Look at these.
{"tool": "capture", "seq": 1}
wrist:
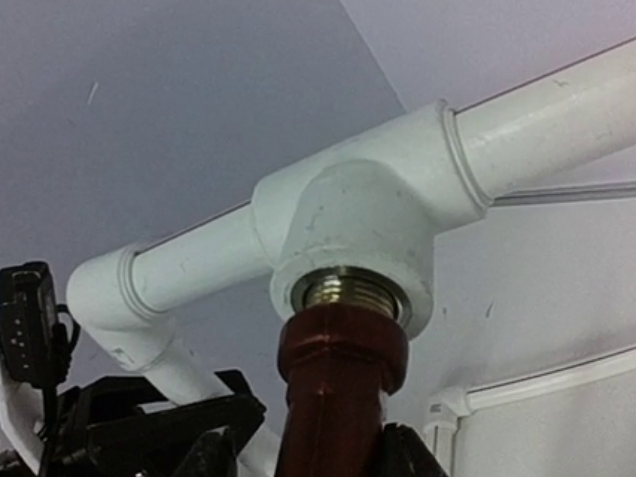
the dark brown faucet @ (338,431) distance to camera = 8.4 cm.
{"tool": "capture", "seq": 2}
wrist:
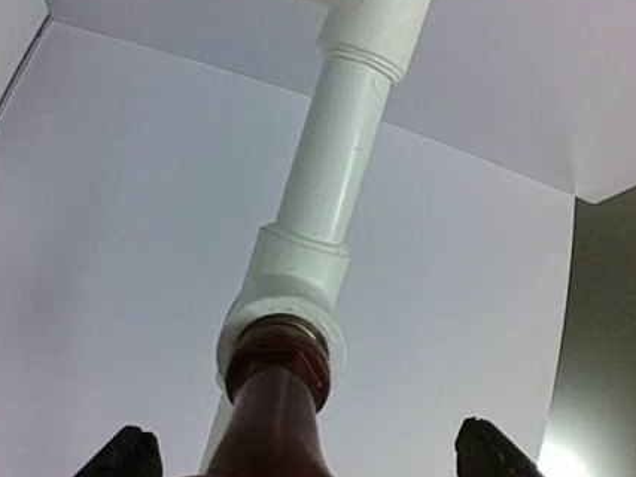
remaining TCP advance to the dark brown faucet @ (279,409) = 0.8 cm.
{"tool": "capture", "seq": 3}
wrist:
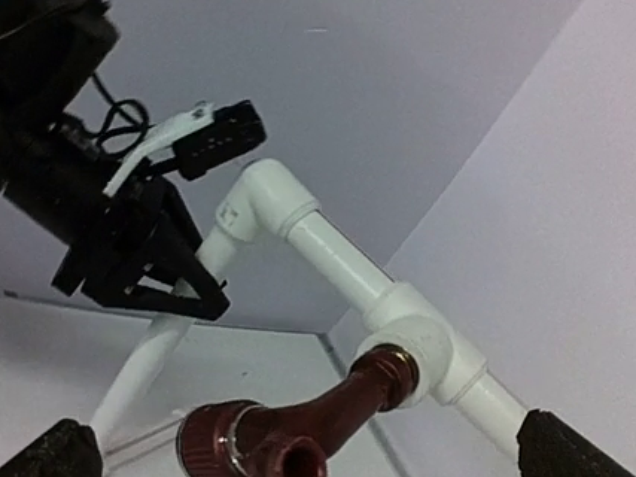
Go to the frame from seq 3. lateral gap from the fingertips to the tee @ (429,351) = Right 5.5 cm.
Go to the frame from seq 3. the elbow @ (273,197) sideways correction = Left 1.9 cm.
